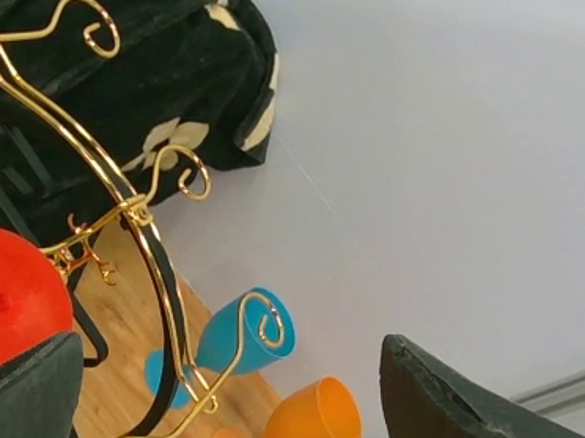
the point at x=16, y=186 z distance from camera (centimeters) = 37.7
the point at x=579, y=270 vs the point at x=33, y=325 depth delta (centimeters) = 42.7
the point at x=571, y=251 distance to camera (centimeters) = 70.0
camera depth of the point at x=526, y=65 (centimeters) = 64.2
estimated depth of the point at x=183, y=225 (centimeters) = 81.0
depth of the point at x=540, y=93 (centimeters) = 64.9
